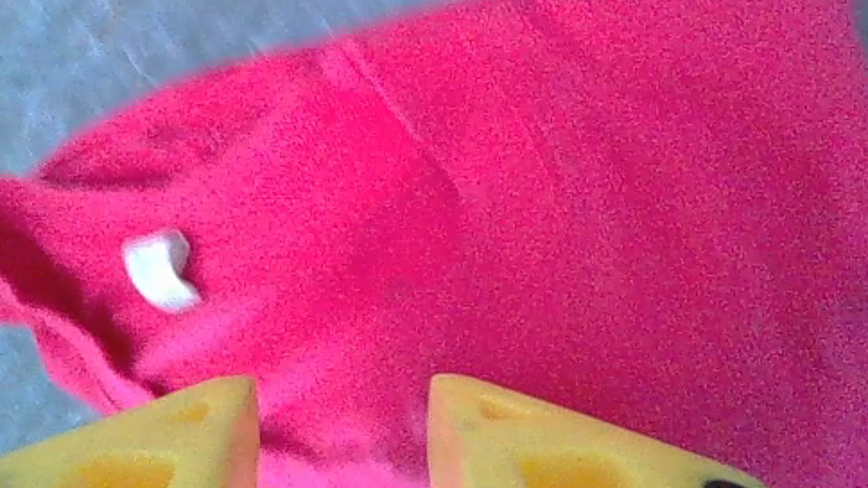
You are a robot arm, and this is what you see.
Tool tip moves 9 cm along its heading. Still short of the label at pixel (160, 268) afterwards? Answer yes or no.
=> no
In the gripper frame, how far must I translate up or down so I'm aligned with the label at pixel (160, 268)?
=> You'd move 2.9 cm down.
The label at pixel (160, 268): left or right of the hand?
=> Left, no doubt.
